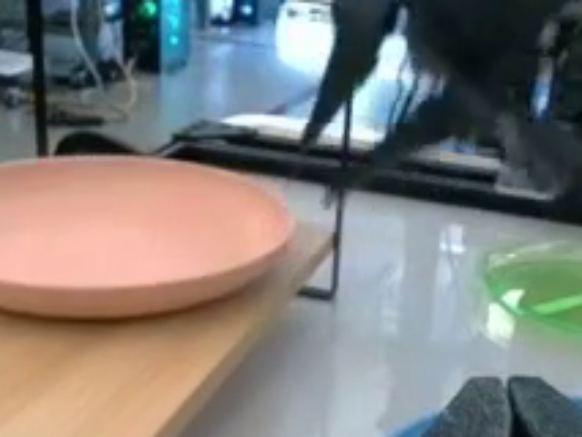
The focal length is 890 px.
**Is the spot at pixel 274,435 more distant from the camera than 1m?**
No.

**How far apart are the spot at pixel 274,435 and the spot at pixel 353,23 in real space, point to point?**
0.197m.

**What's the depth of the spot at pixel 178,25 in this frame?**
4.826m.

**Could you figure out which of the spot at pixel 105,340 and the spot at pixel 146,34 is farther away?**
The spot at pixel 146,34.

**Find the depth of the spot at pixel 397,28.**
0.402m.

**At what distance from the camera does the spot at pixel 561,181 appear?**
0.402m.

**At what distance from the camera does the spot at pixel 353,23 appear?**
0.405m.

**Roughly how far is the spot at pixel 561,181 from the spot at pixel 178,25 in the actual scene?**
4.584m.

